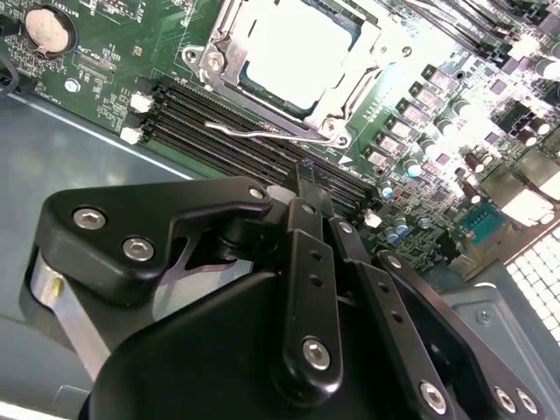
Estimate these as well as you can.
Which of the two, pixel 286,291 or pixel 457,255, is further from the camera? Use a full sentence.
Ranking pixel 286,291 and pixel 457,255 by depth, the farther comes out as pixel 457,255.
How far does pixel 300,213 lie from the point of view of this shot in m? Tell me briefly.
The scene depth at pixel 300,213 is 0.114 m.
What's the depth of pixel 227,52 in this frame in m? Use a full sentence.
From the viewpoint of this photo, pixel 227,52 is 0.171 m away.
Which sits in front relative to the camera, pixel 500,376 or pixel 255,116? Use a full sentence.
The nearer to the camera, of pixel 500,376 and pixel 255,116, is pixel 500,376.
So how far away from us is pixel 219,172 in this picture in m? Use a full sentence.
Seen from the camera, pixel 219,172 lies at a depth of 0.215 m.
